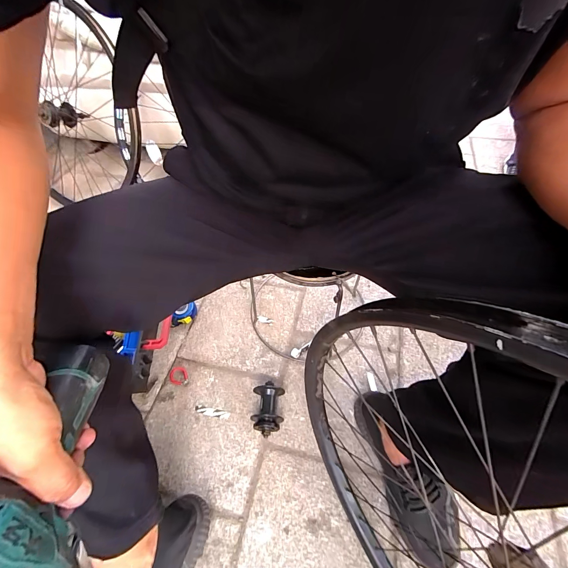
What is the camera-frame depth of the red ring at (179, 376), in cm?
69.5
